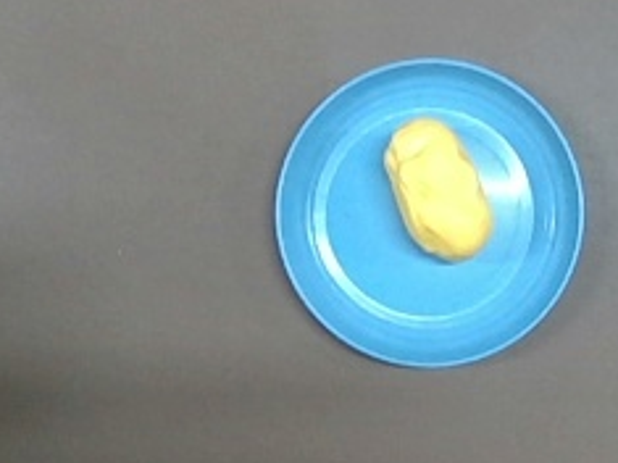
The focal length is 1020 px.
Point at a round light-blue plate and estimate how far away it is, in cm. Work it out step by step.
Pixel: (408, 309)
Endpoints: (429, 59), (429, 366)
Size in pixels = 366 - 59 = 307 px
True size ≈ 19.9 cm
Depth = focal length × true size / size in pixels = 1020 × 19.9 / 307 = 66.1 cm
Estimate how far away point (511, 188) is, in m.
0.66
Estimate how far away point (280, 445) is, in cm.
67.8
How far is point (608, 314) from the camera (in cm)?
66.7
